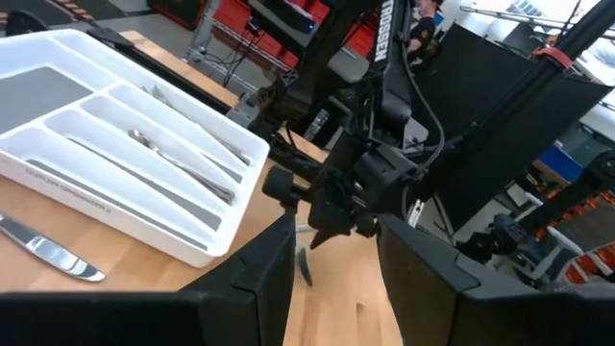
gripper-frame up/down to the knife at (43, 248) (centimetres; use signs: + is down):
11.6
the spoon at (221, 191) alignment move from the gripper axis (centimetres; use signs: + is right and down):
-15.4, 13.9
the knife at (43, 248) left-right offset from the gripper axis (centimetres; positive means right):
-27.5
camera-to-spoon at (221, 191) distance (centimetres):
50.0
